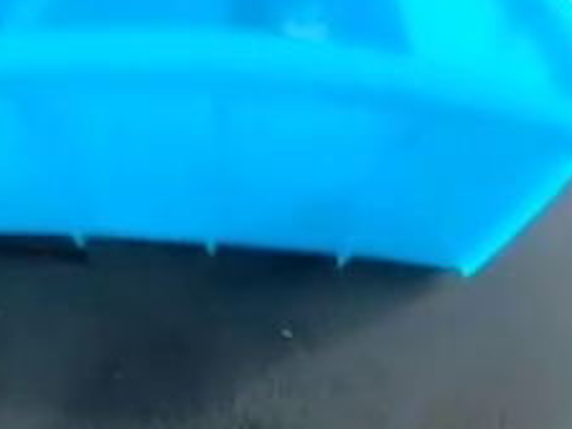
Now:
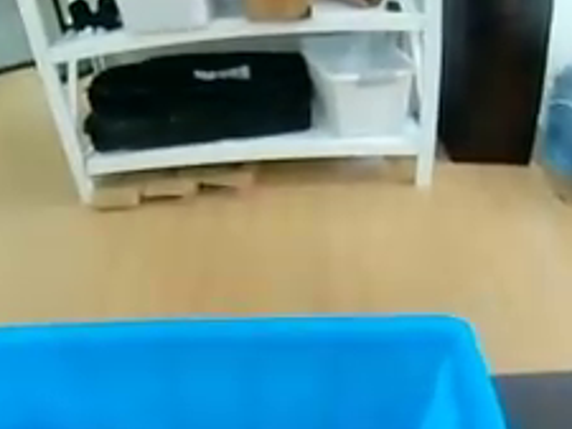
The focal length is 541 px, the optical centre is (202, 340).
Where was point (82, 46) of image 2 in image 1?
out of view
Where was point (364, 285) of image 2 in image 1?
hidden
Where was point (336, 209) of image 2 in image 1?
out of view
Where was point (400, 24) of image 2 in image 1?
out of view
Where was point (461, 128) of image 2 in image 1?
out of view
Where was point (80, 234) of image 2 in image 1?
out of view
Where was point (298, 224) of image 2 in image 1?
out of view
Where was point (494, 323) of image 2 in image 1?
hidden
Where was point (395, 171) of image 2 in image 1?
out of view
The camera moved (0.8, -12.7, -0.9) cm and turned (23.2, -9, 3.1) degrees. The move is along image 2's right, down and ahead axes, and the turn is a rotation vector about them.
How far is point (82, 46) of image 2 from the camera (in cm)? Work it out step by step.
In image 1: out of view, so can't triangulate
Depth ~ 131.6 cm
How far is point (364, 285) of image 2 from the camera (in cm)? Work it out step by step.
In image 1: hidden, so can't triangulate
Depth ~ 131.3 cm
